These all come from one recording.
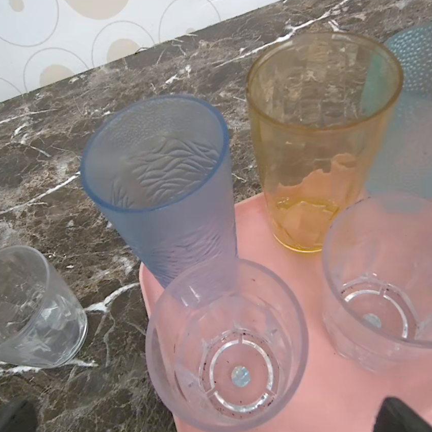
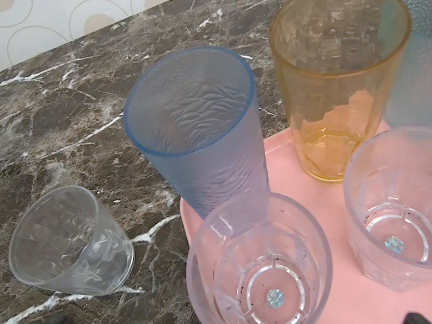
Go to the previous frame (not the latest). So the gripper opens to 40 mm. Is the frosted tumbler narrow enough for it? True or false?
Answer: false
